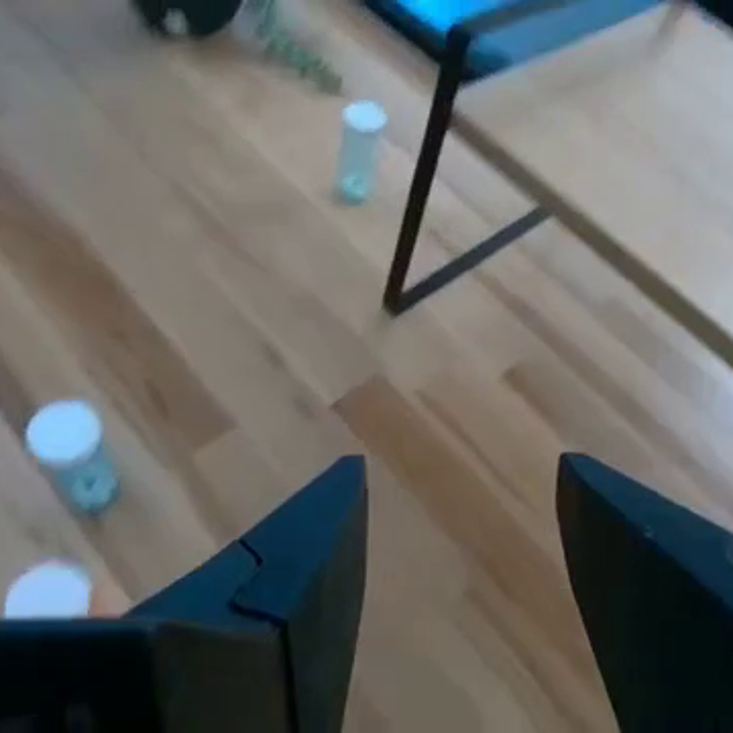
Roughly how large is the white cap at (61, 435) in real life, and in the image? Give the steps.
Actual size ~ 2.8 cm
Edges: (38, 459), (91, 406)
Size in pixels = sqrt((91 - 38)**2 + (459 - 406)**2) = 75 px
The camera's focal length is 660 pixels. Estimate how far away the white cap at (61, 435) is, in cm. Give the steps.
Distance from the camera = focal length * actual size / size in pixels = 660 * 2.8 / 75 = 24.6 cm
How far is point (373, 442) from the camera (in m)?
0.356
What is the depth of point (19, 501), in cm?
30.3
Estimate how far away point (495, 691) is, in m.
0.301
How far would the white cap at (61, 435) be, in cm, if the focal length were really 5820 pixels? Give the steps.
Distance from the camera = focal length * actual size / size in pixels = 5820 * 2.8 / 75 = 217.3 cm
